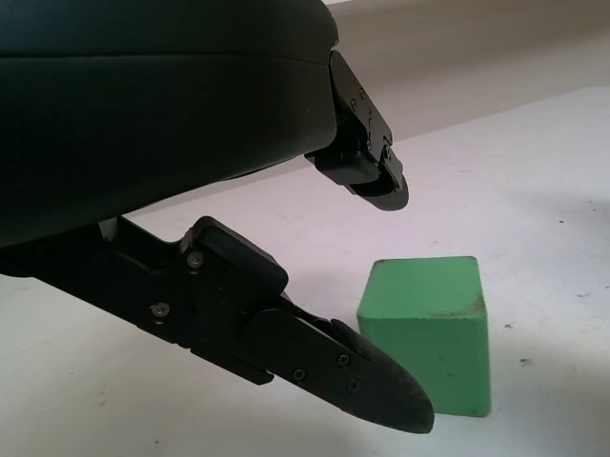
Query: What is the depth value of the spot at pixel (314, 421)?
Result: about 0.163 meters
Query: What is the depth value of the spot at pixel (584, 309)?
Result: about 0.190 meters
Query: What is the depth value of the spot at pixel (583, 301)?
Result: about 0.195 meters
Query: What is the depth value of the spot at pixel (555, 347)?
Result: about 0.172 meters
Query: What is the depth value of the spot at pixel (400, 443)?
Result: about 0.147 meters
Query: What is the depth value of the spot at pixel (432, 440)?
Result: about 0.146 meters
